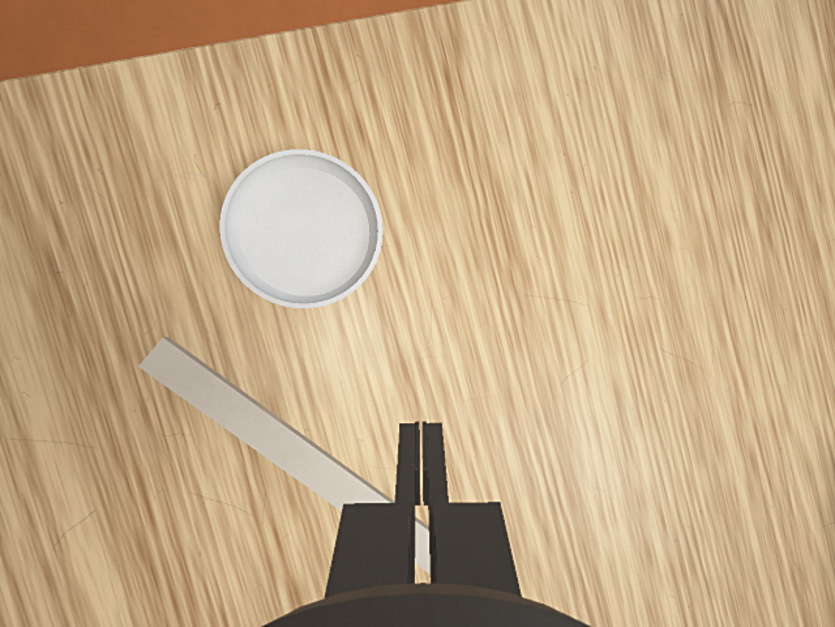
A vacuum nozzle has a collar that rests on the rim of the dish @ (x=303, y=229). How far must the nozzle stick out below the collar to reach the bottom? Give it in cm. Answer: 0.7
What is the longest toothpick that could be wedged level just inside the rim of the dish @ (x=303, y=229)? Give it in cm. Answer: 5.9
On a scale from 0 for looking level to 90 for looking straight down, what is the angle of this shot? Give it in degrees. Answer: 82
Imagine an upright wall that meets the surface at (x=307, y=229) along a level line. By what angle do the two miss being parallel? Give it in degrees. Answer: 90
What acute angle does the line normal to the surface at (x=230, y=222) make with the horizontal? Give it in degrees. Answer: 26
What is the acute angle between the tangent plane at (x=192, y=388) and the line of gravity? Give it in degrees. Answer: 90
